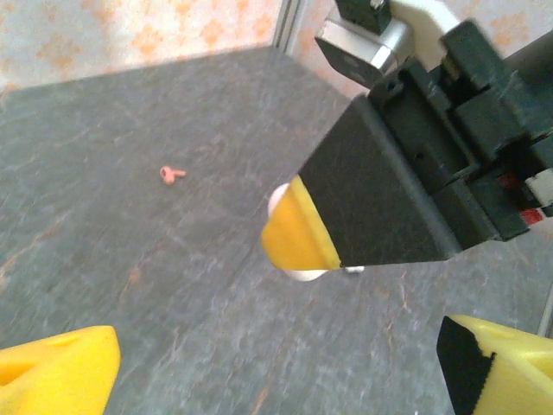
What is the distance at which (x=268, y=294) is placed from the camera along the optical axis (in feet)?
1.21

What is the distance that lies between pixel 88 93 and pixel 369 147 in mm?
523

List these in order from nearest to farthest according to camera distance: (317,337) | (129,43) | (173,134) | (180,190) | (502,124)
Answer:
(502,124)
(317,337)
(180,190)
(173,134)
(129,43)

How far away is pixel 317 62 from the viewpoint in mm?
785

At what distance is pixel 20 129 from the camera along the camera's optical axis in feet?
1.39

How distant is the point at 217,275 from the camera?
36.6 centimetres

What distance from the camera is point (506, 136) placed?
0.09 meters

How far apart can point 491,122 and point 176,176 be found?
393mm

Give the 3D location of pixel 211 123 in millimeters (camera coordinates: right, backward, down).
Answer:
(-96, -536, -134)

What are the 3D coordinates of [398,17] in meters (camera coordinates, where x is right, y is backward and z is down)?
(0.053, -0.142, -0.080)

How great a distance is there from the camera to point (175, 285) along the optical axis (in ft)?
1.14

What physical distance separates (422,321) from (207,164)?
337mm

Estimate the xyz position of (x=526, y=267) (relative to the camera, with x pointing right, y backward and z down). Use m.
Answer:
(0.385, -0.510, 0.090)

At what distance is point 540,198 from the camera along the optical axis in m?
0.10

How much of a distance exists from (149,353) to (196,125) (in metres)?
0.34

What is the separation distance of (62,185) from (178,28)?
37.6 centimetres

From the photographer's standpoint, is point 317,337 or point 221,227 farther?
point 221,227

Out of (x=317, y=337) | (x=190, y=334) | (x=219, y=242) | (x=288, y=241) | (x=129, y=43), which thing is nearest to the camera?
(x=288, y=241)

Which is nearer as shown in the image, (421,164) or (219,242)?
(421,164)

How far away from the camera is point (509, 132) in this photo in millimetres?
94

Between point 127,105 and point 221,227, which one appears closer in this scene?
point 221,227

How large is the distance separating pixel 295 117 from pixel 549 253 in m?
0.48

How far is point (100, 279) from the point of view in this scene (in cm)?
32.9
